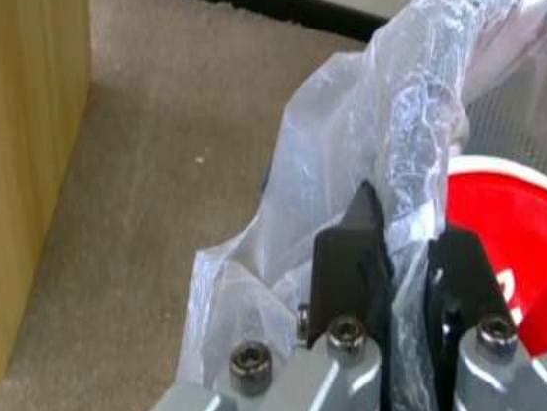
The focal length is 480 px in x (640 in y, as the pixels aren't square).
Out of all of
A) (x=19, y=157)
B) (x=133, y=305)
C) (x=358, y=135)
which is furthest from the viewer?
(x=133, y=305)

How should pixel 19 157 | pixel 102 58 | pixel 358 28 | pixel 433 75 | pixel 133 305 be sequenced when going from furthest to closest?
pixel 358 28 > pixel 102 58 > pixel 133 305 > pixel 19 157 > pixel 433 75

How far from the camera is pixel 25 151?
49.6 centimetres

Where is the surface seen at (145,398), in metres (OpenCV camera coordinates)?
(-0.127, 0.147, 0.508)

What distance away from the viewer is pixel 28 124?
0.498m

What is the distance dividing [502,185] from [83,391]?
457 millimetres

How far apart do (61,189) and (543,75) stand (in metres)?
0.589

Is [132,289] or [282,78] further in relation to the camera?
[282,78]

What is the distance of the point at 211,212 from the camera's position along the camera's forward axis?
661 mm

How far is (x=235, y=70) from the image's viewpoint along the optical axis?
0.853 metres

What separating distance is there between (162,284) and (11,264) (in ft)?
0.501

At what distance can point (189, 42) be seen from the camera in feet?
2.851

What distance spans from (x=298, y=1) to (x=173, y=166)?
16.16 inches

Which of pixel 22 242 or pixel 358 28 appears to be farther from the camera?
pixel 358 28

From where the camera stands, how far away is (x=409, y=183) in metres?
0.118

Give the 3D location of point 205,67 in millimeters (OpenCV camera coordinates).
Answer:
(-109, -173, 839)

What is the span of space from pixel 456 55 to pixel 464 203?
50 millimetres

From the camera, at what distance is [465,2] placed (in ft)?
0.431

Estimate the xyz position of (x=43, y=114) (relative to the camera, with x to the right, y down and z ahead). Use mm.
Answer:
(-235, -70, 541)

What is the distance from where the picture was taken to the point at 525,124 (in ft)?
0.623

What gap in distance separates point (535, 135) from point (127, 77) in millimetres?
688

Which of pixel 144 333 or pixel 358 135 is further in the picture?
pixel 144 333

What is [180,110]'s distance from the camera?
76.4 centimetres
